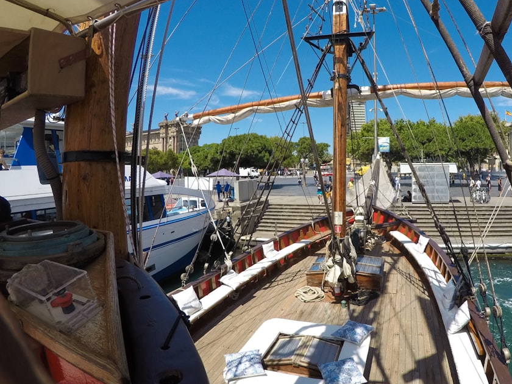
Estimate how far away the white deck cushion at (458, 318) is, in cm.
363.7
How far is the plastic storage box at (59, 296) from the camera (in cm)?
112.6
